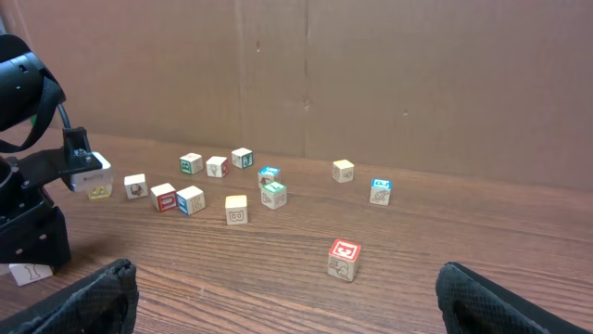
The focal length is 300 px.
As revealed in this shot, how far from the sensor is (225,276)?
0.342 meters

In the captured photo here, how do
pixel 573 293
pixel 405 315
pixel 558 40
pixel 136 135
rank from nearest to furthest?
pixel 405 315, pixel 573 293, pixel 558 40, pixel 136 135

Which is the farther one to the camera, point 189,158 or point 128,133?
point 128,133

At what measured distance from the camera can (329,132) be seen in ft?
2.033

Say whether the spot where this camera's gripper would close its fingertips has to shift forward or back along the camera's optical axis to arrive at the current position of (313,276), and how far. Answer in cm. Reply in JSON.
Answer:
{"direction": "forward", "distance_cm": 24.8}

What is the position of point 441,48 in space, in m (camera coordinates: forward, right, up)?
(0.504, 0.249, 0.197)

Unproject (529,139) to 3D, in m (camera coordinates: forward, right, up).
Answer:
(0.521, 0.413, 0.046)

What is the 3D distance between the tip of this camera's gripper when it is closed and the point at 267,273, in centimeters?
27.0

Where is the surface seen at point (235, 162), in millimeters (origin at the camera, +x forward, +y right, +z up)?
(602, -116, 6)

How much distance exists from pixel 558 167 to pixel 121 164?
0.829 m

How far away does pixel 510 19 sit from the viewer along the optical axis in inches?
18.17

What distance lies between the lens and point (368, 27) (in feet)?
1.713

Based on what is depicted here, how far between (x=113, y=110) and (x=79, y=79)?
126 mm

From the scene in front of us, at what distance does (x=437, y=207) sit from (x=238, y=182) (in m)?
0.340

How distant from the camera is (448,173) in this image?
1.920ft

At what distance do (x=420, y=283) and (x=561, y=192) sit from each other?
1.263ft

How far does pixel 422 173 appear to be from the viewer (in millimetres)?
586

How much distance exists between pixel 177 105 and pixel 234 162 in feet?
0.782

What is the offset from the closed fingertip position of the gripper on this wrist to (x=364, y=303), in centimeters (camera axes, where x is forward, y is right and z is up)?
(21.3, 7.3, -10.7)

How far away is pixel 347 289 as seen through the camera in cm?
32.5

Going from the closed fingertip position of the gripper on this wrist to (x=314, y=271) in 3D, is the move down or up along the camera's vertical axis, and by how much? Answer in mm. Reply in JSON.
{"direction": "down", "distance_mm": 88}

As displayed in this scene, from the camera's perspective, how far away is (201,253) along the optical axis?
0.377 meters

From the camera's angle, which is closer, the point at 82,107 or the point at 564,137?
the point at 564,137

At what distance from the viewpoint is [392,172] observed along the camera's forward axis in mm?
594

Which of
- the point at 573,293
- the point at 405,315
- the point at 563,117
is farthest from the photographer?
the point at 563,117

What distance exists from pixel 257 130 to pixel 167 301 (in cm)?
42.3

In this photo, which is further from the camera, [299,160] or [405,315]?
[299,160]
